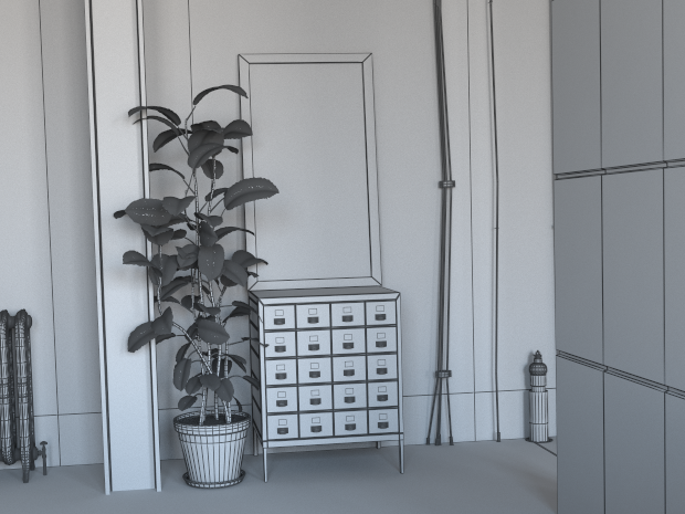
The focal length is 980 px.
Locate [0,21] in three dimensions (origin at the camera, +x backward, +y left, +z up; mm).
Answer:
(-5662, 1998, 1375)

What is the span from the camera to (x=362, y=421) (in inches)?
215

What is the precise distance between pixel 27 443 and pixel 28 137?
1.78 m

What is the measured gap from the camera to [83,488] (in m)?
5.31

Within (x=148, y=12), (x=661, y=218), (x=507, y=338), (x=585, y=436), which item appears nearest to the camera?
(x=661, y=218)

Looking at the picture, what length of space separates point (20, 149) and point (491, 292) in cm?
302

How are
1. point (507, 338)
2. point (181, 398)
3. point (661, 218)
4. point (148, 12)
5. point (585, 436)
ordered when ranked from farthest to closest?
point (507, 338) > point (148, 12) > point (181, 398) > point (585, 436) > point (661, 218)

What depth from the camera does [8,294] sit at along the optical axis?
18.8 feet

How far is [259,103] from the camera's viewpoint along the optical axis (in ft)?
19.4

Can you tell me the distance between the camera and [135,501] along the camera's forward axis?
5.04 metres

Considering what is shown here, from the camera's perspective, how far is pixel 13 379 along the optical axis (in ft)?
18.5

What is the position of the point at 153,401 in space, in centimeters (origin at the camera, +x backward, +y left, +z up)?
(-520, 102, -78)

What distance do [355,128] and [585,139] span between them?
199cm

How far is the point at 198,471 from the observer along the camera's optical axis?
5.25 m

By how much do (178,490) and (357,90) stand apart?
2597 mm

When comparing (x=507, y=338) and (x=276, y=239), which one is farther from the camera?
(x=507, y=338)

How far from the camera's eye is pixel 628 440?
13.0 feet

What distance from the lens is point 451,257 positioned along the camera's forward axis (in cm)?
620

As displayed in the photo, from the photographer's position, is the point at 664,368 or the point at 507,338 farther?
the point at 507,338

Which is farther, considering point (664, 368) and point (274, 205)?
point (274, 205)

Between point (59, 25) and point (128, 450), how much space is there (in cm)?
251

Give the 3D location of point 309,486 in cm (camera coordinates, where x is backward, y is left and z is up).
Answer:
(-527, 18, -124)

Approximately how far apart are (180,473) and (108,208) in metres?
1.59
